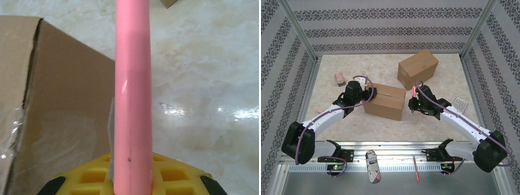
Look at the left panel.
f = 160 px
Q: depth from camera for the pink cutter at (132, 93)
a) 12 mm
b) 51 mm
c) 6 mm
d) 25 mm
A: b) 51 mm
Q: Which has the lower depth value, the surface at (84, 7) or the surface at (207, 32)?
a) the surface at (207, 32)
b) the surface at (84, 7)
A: a) the surface at (207, 32)
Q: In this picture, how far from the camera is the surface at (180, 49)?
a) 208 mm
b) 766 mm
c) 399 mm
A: a) 208 mm
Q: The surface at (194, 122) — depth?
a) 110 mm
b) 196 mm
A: b) 196 mm
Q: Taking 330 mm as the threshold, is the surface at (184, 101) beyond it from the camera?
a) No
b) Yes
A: a) No
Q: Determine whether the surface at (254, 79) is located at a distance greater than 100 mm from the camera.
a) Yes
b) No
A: a) Yes
